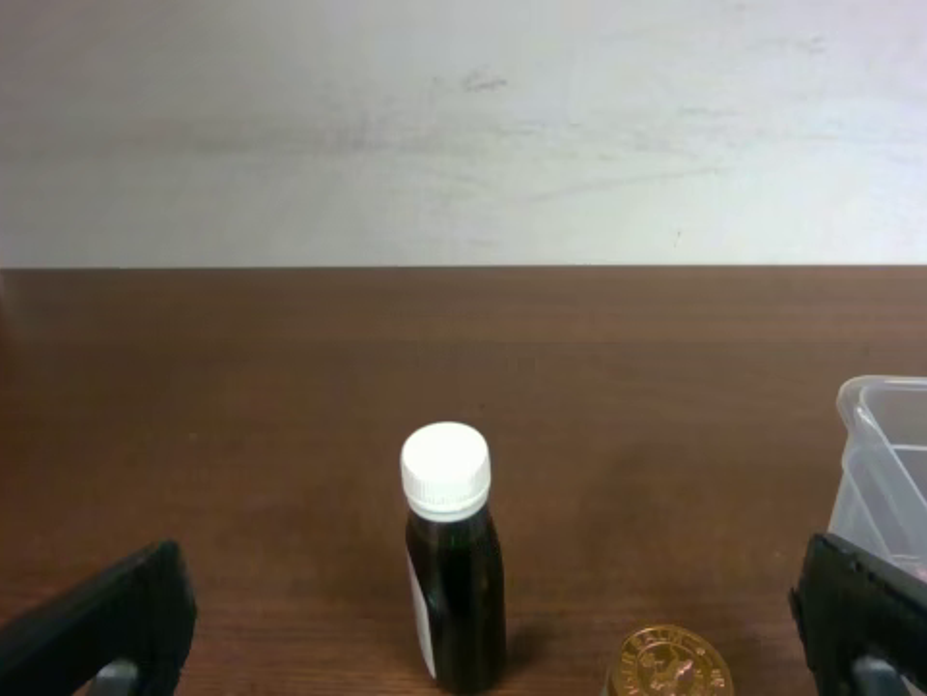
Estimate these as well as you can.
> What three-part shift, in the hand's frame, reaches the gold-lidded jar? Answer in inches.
2.2 inches right, 4.4 inches down, 2.7 inches forward
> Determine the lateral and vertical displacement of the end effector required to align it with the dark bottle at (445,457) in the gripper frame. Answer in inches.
0.7 inches left, 2.0 inches down
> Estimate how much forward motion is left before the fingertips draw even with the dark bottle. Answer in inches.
3.9 inches
